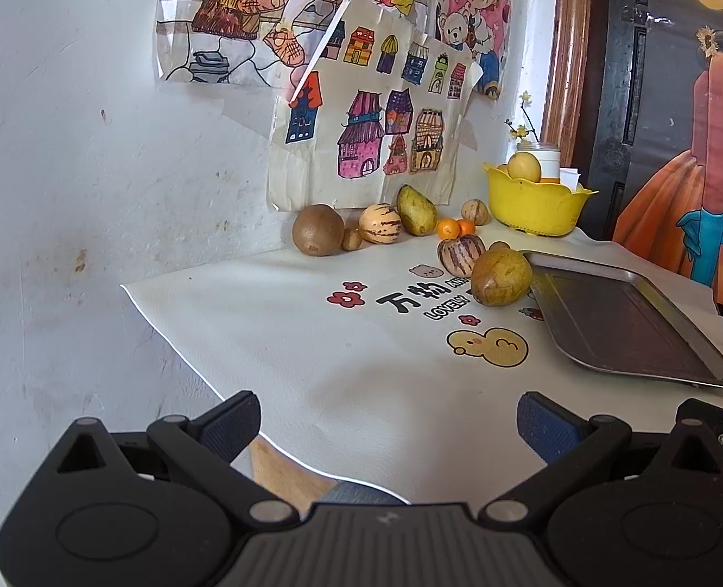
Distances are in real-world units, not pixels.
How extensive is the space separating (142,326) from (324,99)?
29.9 cm

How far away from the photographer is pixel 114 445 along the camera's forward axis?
0.073 m

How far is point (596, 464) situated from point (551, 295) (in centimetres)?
37.2

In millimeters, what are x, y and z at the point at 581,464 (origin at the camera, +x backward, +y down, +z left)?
(-68, 35, -44)

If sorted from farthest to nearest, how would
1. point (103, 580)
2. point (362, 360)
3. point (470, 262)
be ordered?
point (470, 262) > point (362, 360) > point (103, 580)

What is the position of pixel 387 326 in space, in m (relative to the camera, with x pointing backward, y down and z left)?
(-0.307, 0.025, -0.020)

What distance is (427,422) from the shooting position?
210 mm

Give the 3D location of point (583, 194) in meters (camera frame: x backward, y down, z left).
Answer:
(-0.581, -0.167, -0.366)

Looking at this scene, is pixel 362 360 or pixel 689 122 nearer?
pixel 362 360

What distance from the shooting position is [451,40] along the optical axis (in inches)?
20.48

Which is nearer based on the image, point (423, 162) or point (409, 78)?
point (409, 78)

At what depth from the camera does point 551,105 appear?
688 mm

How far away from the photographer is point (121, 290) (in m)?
0.316

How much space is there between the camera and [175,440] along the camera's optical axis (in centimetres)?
8.1

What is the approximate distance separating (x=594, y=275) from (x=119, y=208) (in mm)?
561

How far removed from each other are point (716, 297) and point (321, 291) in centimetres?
99.3

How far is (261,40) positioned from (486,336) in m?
0.340

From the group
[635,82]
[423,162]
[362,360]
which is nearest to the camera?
[362,360]

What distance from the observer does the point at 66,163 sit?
0.789ft

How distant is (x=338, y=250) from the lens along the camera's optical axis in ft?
1.493

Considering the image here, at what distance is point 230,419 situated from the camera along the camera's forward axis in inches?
4.44

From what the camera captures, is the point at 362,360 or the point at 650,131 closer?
the point at 362,360
